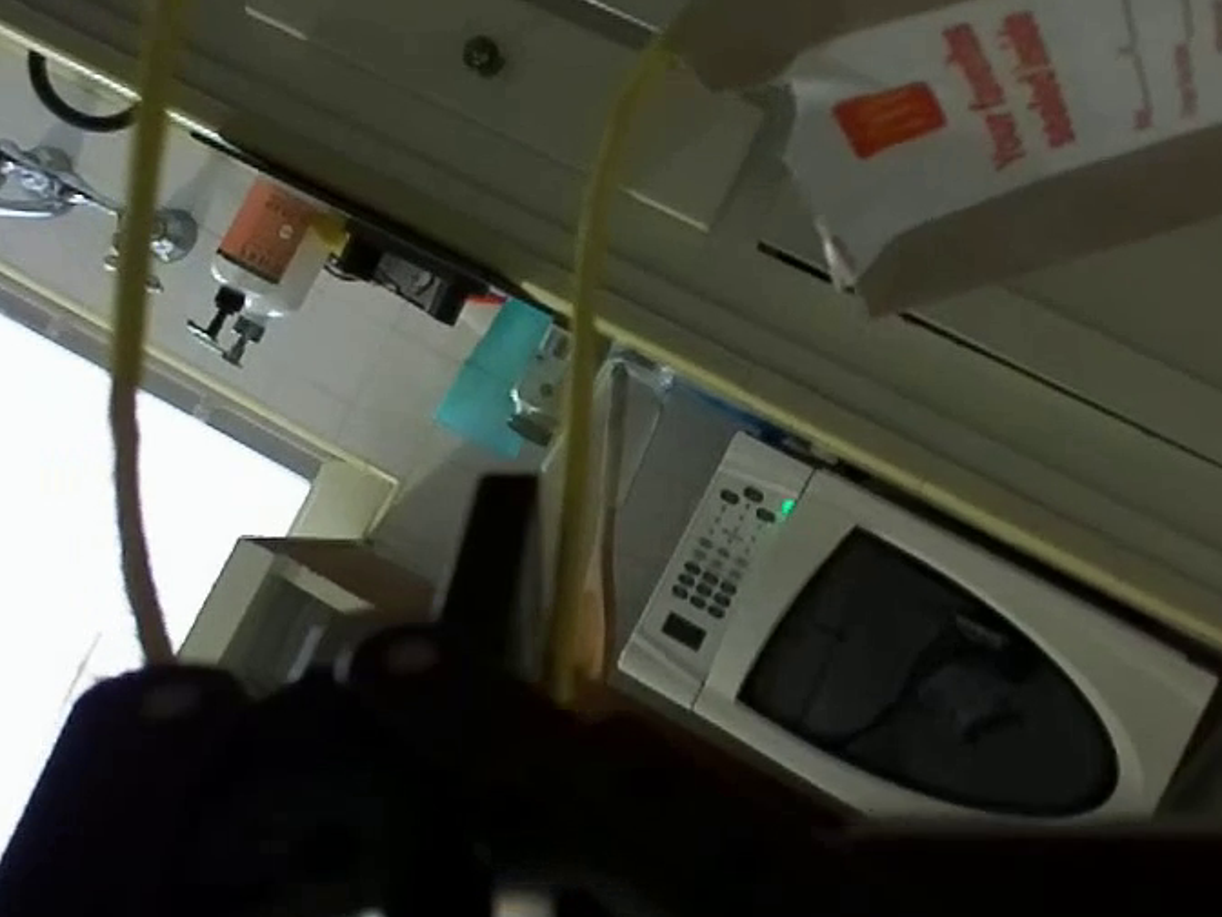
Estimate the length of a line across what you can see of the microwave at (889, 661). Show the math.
True size: about 45.6 cm
Edges: (673, 553), (1159, 797)
Size in the image = sqrt((1159 - 673)^2 + (797 - 553)^2) = 544 px
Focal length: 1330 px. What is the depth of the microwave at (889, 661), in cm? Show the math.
Depth = focal length * true size / size in the image = 1330 * 45.6 / 544 = 111.5 cm
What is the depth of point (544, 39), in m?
1.109
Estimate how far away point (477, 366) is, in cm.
124.0
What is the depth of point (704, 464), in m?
1.283
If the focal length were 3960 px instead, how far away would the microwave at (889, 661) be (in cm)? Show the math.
Depth = focal length * true size / size in the image = 3960 * 45.6 / 544 = 331.9 cm
